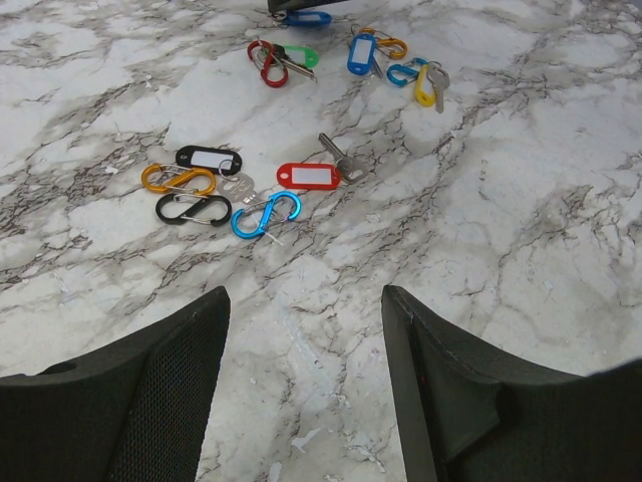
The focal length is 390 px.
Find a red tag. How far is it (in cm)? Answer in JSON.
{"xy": [293, 176], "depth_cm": 29.8}
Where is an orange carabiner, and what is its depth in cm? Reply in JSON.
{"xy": [182, 175], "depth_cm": 28.0}
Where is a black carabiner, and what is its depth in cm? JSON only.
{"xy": [204, 201], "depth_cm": 27.3}
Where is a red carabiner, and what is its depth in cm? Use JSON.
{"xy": [271, 59], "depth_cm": 34.6}
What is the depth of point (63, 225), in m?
0.26
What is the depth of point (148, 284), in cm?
24.8
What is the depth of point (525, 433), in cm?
5.2
